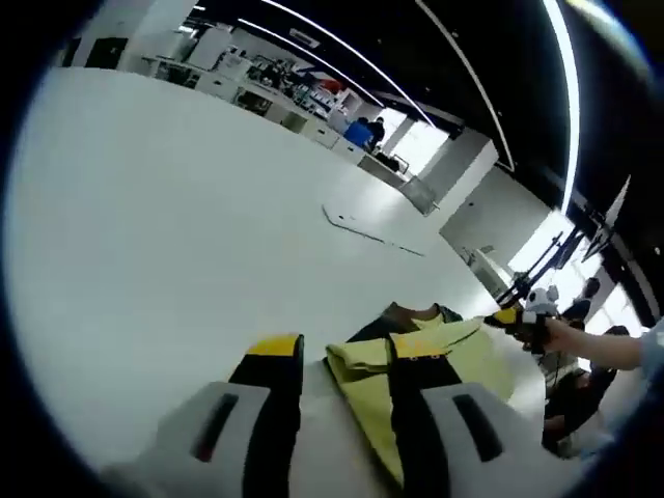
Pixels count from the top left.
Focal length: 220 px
The dark collar at (415, 314) lies at a distance from the spot at (363, 278) of about 83 millimeters.
The image puts the dark collar at (415, 314) at a depth of 258 millimeters.
Looking at the spot at (365, 303) and the spot at (320, 364), the one further back is the spot at (365, 303).
